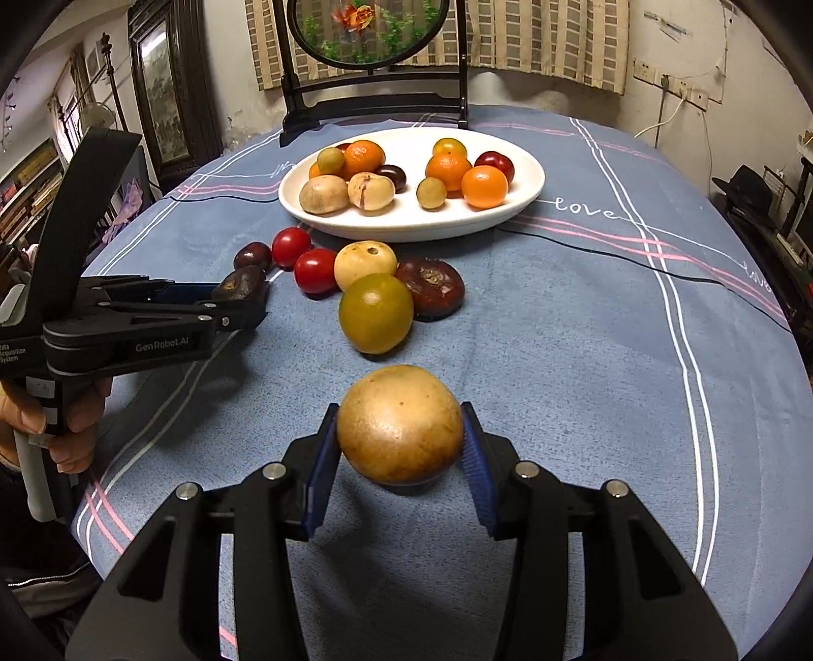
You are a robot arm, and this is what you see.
Which is further into the scene, the tan round fruit seen at x=399, y=423 or the white oval plate? Answer: white oval plate
Confirm or deny: the tan round fruit seen at x=399, y=423 is wider than 3 inches. Return a boolean. Answer: false
